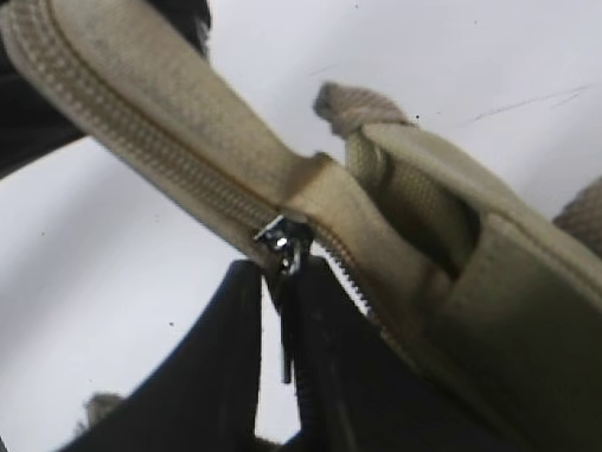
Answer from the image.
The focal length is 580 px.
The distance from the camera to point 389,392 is 0.08 meters.
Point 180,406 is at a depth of 0.07 meters.
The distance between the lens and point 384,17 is 0.32 meters.
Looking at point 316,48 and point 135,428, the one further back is point 316,48.
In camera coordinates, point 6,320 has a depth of 0.40 meters.
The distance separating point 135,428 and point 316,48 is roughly 0.30 meters.
